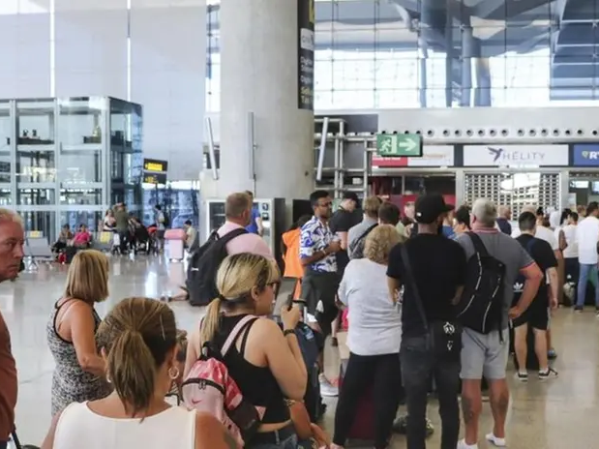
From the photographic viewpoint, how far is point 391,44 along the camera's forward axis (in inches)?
1109

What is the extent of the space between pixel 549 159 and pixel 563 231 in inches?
373

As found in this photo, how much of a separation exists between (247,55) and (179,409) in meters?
11.2

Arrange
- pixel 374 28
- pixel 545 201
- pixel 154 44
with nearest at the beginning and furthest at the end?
1. pixel 545 201
2. pixel 374 28
3. pixel 154 44

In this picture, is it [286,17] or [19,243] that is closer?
[19,243]

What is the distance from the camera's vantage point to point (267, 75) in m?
12.8

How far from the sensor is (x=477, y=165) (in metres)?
23.8

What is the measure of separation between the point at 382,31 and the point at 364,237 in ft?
77.5

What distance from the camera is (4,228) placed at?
126 inches

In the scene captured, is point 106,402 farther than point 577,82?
No

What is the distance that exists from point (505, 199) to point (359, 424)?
738 inches

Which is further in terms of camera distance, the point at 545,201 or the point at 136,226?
the point at 136,226

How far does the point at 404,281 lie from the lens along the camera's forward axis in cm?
504

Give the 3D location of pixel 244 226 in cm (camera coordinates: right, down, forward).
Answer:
(-39, 2, 594)

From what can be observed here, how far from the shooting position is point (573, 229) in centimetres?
1491

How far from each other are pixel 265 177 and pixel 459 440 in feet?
24.5

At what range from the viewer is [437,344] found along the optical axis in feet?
16.4

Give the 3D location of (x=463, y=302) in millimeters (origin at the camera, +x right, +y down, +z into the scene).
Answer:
(1036, 494, 5230)

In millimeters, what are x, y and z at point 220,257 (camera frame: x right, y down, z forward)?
(-525, 221, 5543)

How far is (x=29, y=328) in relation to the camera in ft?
39.5

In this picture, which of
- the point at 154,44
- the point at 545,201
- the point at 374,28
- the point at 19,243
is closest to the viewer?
the point at 19,243

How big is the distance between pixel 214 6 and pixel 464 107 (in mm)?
18114

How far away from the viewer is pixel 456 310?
16.9 feet
